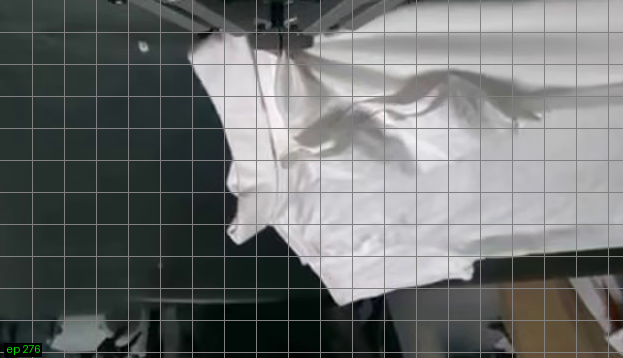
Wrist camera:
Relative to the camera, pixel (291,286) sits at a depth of 532 millimetres.
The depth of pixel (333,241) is 408 millimetres.
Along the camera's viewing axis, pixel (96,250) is 424 millimetres out.
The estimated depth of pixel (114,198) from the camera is 357 millimetres.
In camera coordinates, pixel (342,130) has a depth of 261 millimetres.
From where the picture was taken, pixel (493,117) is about 260 millimetres away.
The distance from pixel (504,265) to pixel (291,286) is 247 millimetres.
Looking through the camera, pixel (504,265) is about 534 millimetres away.
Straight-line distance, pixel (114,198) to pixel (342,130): 203 millimetres.
